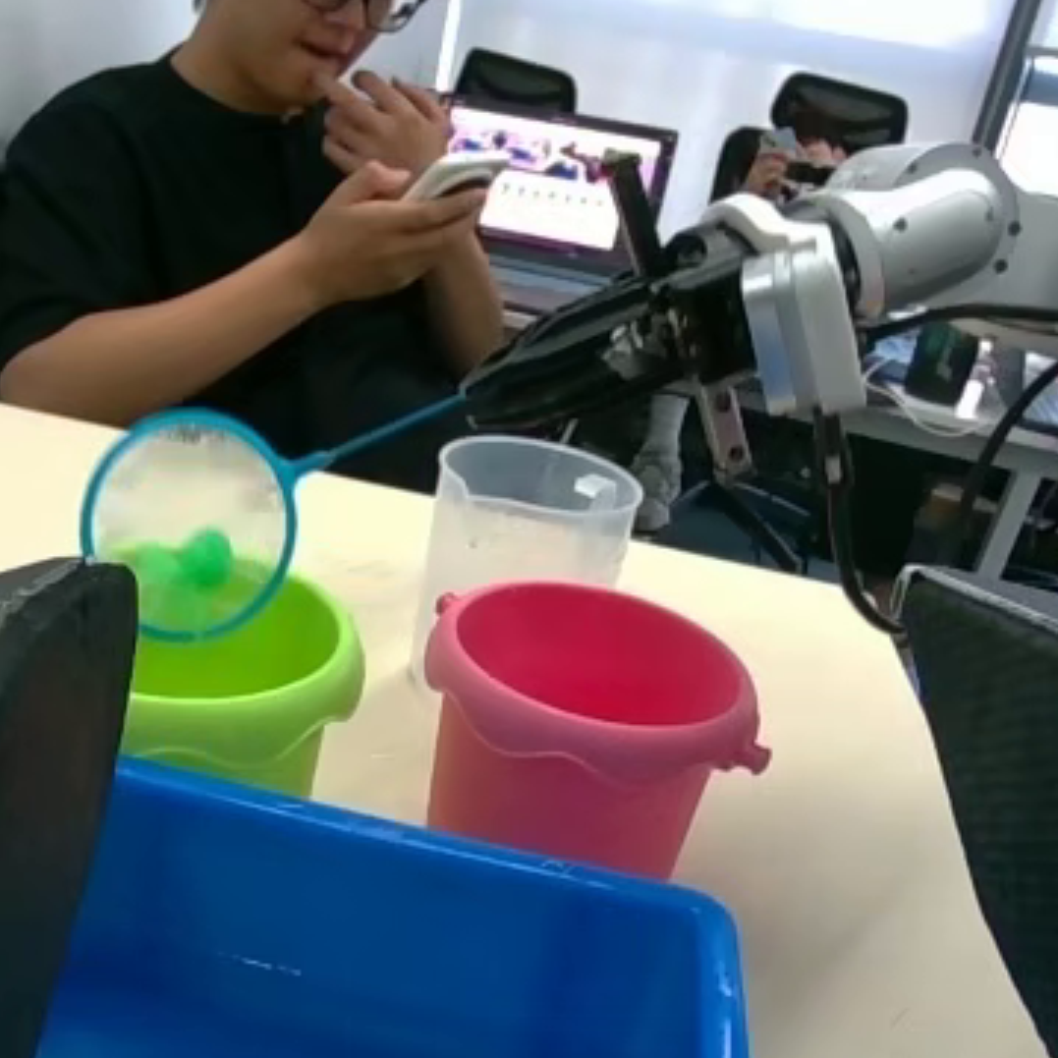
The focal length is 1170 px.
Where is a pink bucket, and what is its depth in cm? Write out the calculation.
Pixel: (543, 729)
Edges: (437, 692), (768, 763)
Span in the image = sqrt((768 - 437)**2 + (763 - 692)**2) = 339 px
Physical span ~ 11.2 cm
Depth = focal length * physical span / span in the image = 1170 * 11.2 / 339 = 38.7 cm
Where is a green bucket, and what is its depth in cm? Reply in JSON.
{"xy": [237, 705], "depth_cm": 34.1}
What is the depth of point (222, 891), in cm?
32.2
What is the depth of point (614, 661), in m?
0.463
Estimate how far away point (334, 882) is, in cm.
31.5
